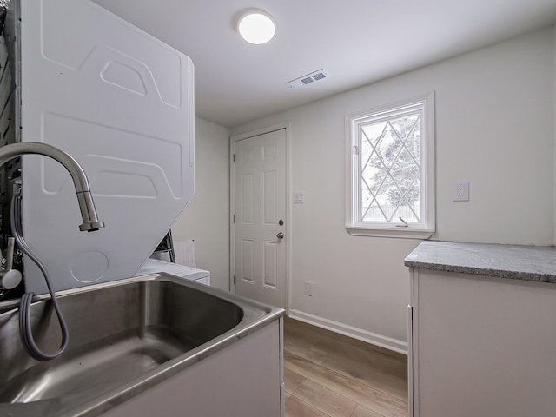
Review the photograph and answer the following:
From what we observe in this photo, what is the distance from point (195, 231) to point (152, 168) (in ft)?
6.21

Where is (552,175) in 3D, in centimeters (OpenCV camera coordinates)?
(164, -20, 147)

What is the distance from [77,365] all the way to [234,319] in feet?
1.70

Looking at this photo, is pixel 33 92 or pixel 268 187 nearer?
pixel 33 92

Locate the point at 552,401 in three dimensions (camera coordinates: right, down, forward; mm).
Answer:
(957, 675, 854)

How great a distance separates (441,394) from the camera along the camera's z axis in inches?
40.6

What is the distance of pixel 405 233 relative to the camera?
75.7 inches

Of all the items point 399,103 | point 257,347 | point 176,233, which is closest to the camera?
point 257,347

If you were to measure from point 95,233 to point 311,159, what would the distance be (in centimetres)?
198

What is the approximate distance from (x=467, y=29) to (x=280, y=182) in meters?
1.84

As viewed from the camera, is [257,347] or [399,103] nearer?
[257,347]

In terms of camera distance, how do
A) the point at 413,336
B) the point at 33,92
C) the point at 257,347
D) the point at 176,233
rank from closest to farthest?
the point at 257,347 < the point at 33,92 < the point at 413,336 < the point at 176,233

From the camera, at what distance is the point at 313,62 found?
181 cm

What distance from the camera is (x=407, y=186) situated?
2.00 meters

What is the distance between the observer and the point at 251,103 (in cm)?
249

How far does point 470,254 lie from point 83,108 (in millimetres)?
1790

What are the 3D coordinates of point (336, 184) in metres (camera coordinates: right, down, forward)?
(0.55, -0.22, 2.30)

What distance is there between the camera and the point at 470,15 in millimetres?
1381

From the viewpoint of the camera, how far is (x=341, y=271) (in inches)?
89.1

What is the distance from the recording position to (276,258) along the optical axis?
2.74m

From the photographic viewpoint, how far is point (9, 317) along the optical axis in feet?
2.13

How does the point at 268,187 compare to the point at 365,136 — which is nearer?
the point at 365,136

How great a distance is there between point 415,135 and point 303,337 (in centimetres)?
197
